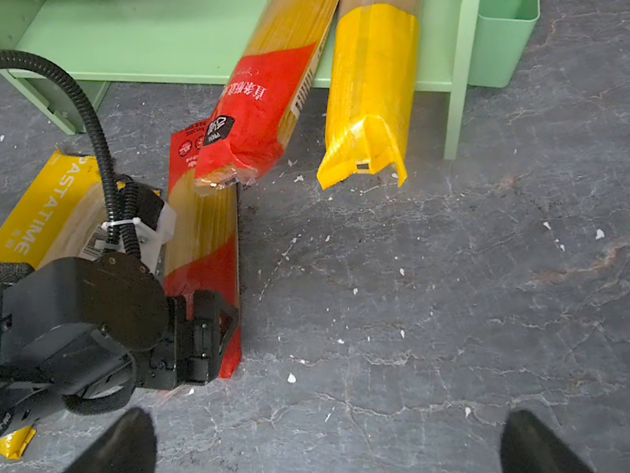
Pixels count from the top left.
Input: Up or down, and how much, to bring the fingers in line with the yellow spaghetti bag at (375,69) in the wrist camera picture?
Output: Up: 0.6 in.
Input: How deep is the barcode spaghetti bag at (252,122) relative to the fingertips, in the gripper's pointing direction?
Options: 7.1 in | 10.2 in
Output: 10.2 in
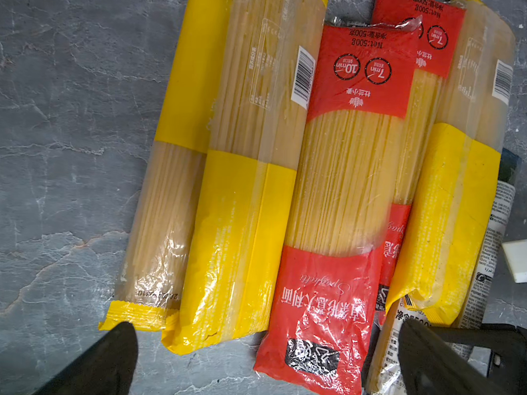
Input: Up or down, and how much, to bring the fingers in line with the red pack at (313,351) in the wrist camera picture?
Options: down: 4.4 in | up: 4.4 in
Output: down: 4.4 in
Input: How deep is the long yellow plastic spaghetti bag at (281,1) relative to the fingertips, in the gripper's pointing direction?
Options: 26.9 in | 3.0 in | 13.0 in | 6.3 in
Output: 6.3 in
